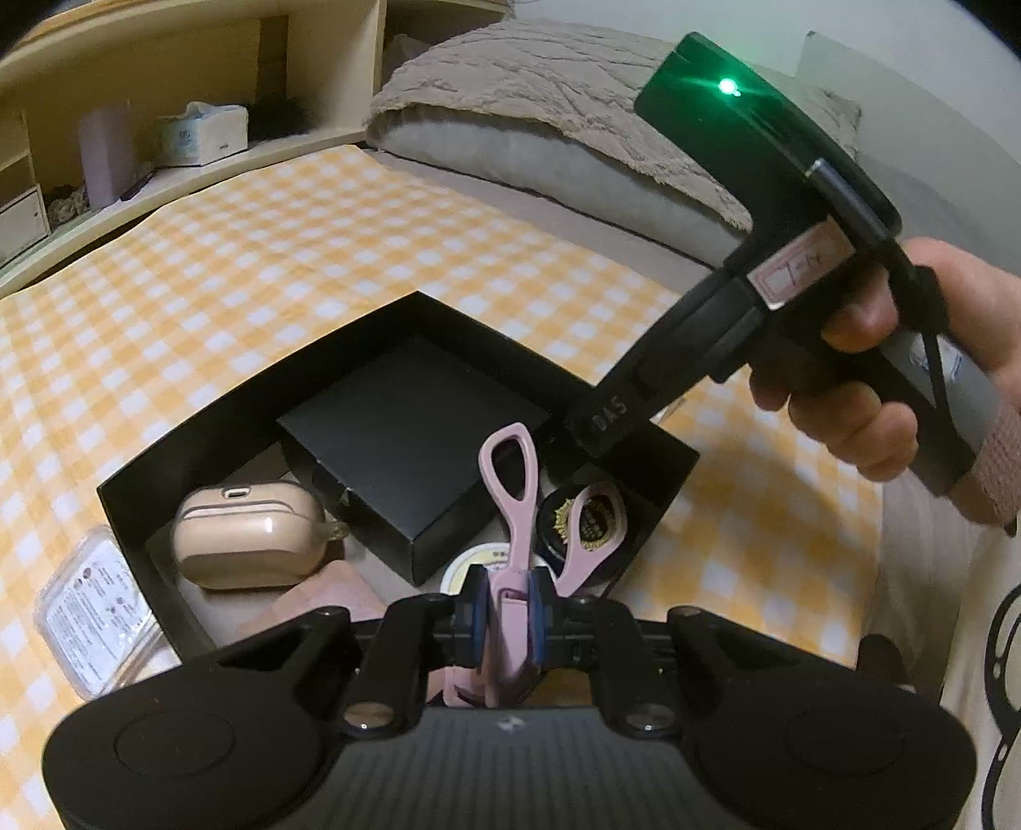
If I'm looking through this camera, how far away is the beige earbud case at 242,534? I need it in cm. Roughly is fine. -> Looks like 18cm.
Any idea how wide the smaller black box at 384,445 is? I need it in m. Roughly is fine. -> It's about 0.10m across.
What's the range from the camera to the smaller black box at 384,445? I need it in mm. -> I'd say 206mm.
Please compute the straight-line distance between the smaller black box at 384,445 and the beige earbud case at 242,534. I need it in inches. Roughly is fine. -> Around 3in, point to point.
